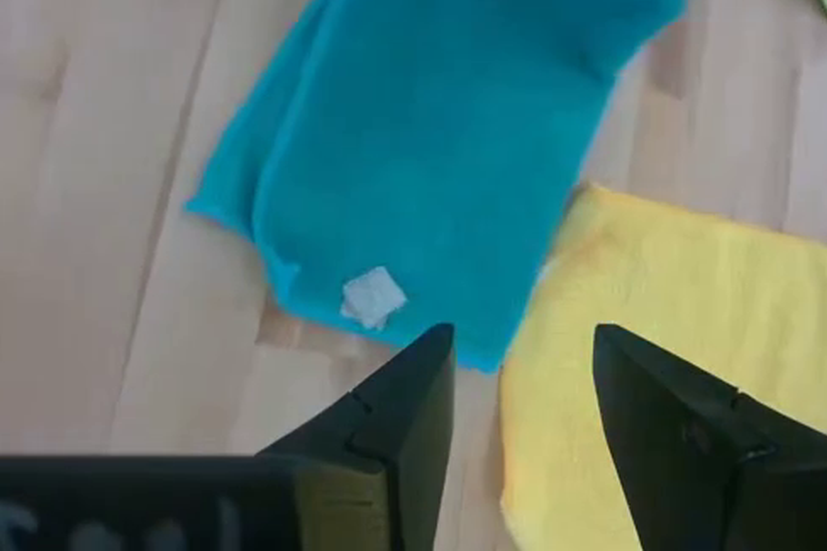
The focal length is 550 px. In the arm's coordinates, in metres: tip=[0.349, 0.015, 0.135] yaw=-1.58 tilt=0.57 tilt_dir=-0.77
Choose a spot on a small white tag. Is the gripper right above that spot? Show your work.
Small white tag: pixel (375, 297)
Where the gripper would land: (365, 306)
Error right in the picture ~ 0.005 m
Error up in the picture ~ 0.003 m
Picture right, in the arm's axes = (cos(yaw), sin(yaw)) = (cos(-1.58), sin(-1.58)) = (-0.009, -1.000)
Picture up, in the arm's axes = (-sin(yaw), cos(yaw)) = (1.000, -0.009)
Move = error right * picture right + error up * picture up = 0.005 * (-0.009, -1.000) + 0.003 * (1.000, -0.009) = (0.003, -0.005) m
Goal = tip + move = (0.349, 0.015) + (0.003, -0.005) = (0.352, 0.010) m
Length of the move = sqrt(0.003**2 + (-0.005)**2) = 0.006 m
Lined up (within 0.02 m)? 0.006 < 0.02, so yes
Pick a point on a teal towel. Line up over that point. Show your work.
Teal towel: pixel (409, 134)
Where the gripper would land: (365, 306)
Error right in the picture ~ 0.021 m
Error up in the picture ~ 0.077 m
Picture right, in the arm's axes = (cos(yaw), sin(yaw)) = (cos(-1.58), sin(-1.58)) = (-0.009, -1.000)
Picture up, in the arm's axes = (-sin(yaw), cos(yaw)) = (1.000, -0.009)
Move = error right * picture right + error up * picture up = 0.021 * (-0.009, -1.000) + 0.077 * (1.000, -0.009) = (0.077, -0.022) m
Goal = tip + move = (0.349, 0.015) + (0.077, -0.022) = (0.426, -0.007) m
Length of the move = sqrt(0.077**2 + (-0.022)**2) = 0.080 m
Lined up already (within 0.02 m)? 0.080 >= 0.02, so no
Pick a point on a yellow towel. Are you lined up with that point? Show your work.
Yellow towel: pixel (748, 297)
Where the gripper would land: (365, 306)
Error right in the picture ~ 0.246 m
Error up in the picture ~ -0.002 m
Picture right, in the arm's axes = (cos(yaw), sin(yaw)) = (cos(-1.58), sin(-1.58)) = (-0.009, -1.000)
Picture up, in the arm's axes = (-sin(yaw), cos(yaw)) = (1.000, -0.009)
Move = error right * picture right + error up * picture up = 0.246 * (-0.009, -1.000) + (-0.002) * (1.000, -0.009) = (-0.004, -0.246) m
Goal = tip + move = (0.349, 0.015) + (-0.004, -0.246) = (0.345, -0.231) m
Length of the move = sqrt((-0.004)**2 + (-0.246)**2) = 0.246 m
Lined up (within 0.02 m)? 0.246 >= 0.02, so no
